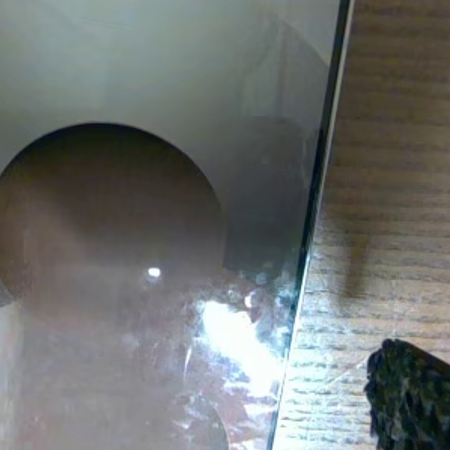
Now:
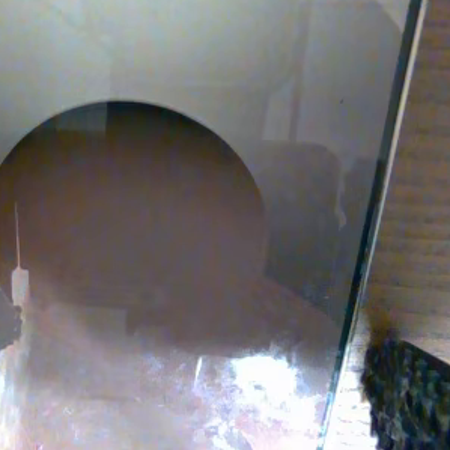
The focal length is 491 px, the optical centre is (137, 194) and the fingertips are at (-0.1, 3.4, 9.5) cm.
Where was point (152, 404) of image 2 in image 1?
[132, 378]
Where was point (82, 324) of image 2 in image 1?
[70, 309]
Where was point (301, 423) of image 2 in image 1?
[259, 392]
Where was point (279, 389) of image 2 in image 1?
[238, 362]
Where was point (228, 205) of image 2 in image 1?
[192, 208]
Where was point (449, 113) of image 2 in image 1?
[379, 128]
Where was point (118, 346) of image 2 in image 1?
[101, 328]
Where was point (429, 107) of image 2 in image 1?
[363, 123]
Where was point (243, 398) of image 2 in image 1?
[208, 370]
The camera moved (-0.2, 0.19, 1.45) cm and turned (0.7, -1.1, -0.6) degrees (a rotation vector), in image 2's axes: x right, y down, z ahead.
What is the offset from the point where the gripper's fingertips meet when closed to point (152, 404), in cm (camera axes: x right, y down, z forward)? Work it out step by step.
In image 1: (132, 378)
Lens distortion: small, but the point shifts too little to triangulate reliably
Depth ≈ 9.4 cm
Right of the camera = (x − centre x) × depth ÷ focal length = (152 − 137) × 9.4 ÷ 491 = 0.3 cm
Down from the camera = (y − centre y) × depth ÷ focal length = (404 − 194) × 9.4 ÷ 491 = 4.0 cm
From the fingertips = (right, down, depth) − fingertips = (0.3, 4.0, 9.4) − (-0.1, 3.4, 9.5) = (0.4, 0.6, -0.1) cm
Between the fingers? yes
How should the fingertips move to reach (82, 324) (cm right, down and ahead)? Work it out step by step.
In image 1: (70, 309)
Lens distortion: small
Corrected for the turn = (70, 309) rotated by (-0.7, 1.1, 0.6) degrees = (78, 314)
Disparity in y = 314 − 324 = -10 px
Pixels from centre = 314 − 194 = 120 px
Depth = (focal length × move down − pixels from centre × move ahead) ÷ disparity = (491 × 0.19 − 120 × 1.45) ÷ (-10) = (93.29 − 174) ÷ (-10) = -80.71 ÷ (-10) = 8.1 cm
Right of the camera = (x − centre x) × depth ÷ focal length = (82 − 137) × 8.1 ÷ 491 = -0.9 cm
Down from the camera = (y − centre y) × depth ÷ focal length = (324 − 194) × 8.1 ÷ 491 = 2.1 cm
From the fingertips = (right, down, depth) − fingertips = (-0.9, 2.1, 8.1) − (-0.1, 3.4, 9.5) = (-0.8, -1.3, -1.4) cm
Between the fingers? maybe
